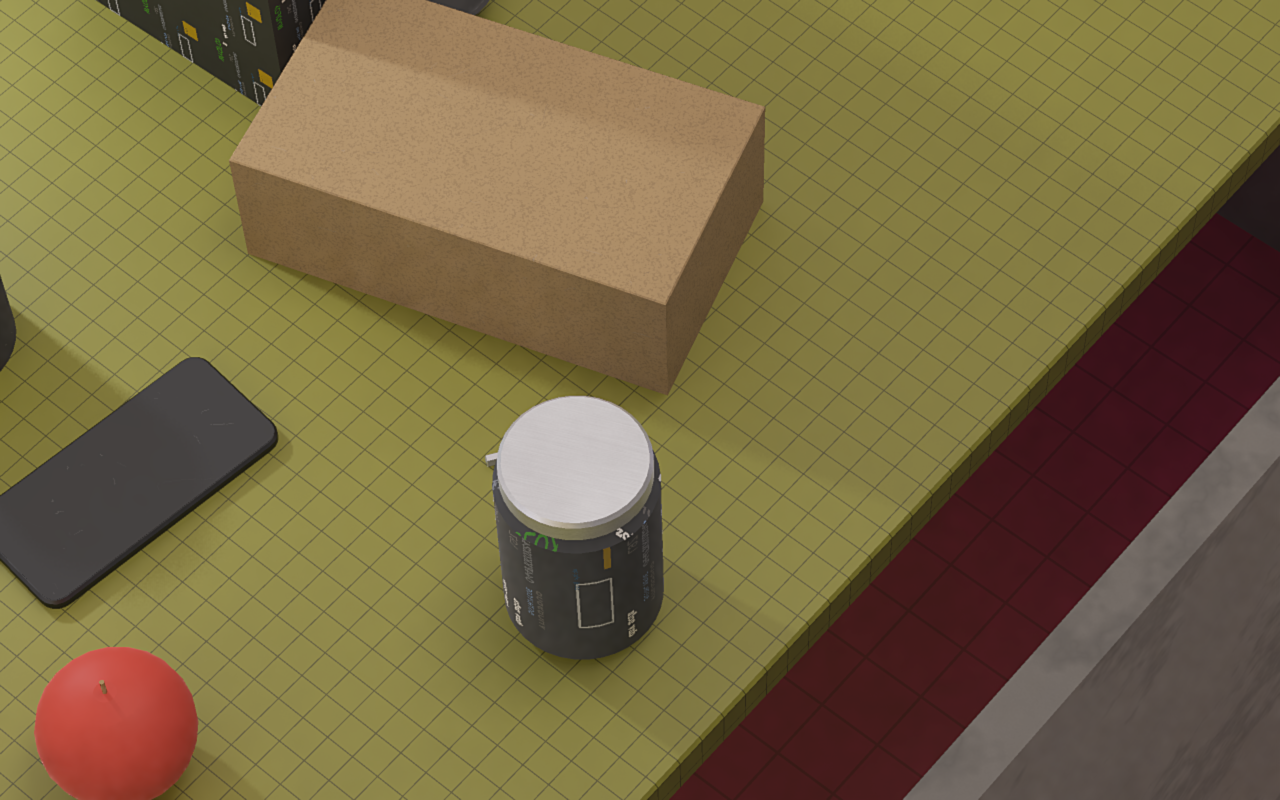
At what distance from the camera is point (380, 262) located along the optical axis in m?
1.798

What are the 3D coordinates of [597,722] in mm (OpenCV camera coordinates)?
(-22, 165, 1681)

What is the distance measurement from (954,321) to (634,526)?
0.949 feet

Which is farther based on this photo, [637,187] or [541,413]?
[637,187]

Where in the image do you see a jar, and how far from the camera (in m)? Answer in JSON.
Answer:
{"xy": [579, 527], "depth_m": 1.591}

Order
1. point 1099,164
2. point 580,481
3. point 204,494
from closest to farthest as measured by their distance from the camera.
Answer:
point 580,481 < point 204,494 < point 1099,164

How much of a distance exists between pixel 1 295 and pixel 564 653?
14.65 inches

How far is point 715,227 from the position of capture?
1.768 meters

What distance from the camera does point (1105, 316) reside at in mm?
1826

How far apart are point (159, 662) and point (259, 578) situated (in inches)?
4.29

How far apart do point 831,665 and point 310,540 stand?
0.776 meters

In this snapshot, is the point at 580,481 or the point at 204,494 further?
the point at 204,494

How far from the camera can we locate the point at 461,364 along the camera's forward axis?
1.804m

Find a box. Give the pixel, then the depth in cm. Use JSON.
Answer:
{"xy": [503, 183], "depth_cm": 176.3}

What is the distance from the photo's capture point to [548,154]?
1773 mm

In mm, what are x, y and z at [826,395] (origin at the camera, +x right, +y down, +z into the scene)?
(102, -2, 1789)

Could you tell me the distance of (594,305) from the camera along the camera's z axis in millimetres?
1746

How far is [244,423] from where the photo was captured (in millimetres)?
1776

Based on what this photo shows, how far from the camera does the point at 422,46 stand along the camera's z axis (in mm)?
1816
